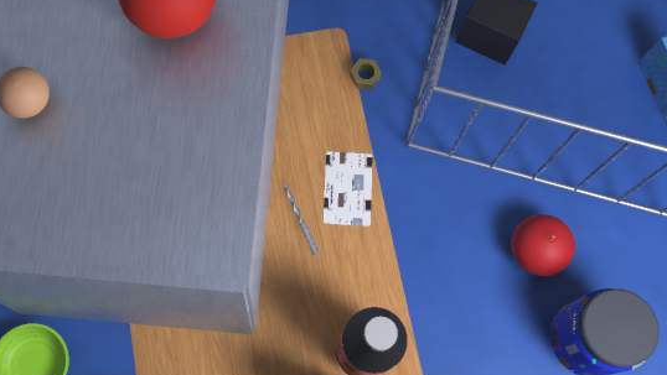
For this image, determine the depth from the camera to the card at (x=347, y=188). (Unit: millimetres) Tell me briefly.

Looks like 1048 millimeters.

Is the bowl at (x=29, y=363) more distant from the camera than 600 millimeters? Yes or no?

Yes.

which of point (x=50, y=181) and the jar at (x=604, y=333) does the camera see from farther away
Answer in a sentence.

The jar at (x=604, y=333) is further away.

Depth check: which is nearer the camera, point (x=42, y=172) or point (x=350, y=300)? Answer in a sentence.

Point (x=42, y=172) is the nearer one.

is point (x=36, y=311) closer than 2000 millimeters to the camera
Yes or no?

Yes.

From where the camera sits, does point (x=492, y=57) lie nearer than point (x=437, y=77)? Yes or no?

No.

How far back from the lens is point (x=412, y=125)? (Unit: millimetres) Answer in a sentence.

It's roughly 1068 millimeters from the lens.

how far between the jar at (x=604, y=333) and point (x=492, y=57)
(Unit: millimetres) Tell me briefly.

Roughly 360 millimeters.

